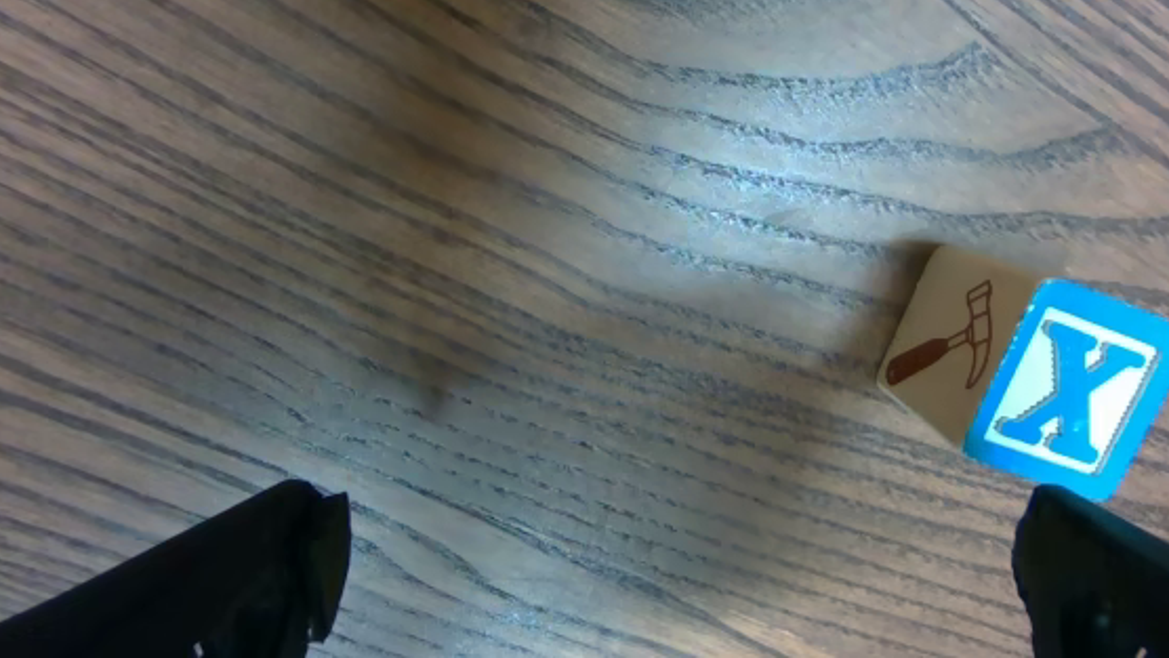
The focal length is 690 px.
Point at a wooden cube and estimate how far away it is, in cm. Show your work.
Pixel: (1029, 362)
Opposite edges: (992, 463), (1066, 279)
Size in the image = √((1066 - 992)² + (463 - 279)²) = 198 px
Actual size ≈ 3.1 cm
Depth = focal length × actual size / size in the image = 690 × 3.1 / 198 = 10.8 cm
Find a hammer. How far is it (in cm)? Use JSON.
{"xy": [917, 360], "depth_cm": 12.4}
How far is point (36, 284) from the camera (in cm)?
11.2
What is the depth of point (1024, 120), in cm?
12.9
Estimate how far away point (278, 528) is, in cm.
8.8
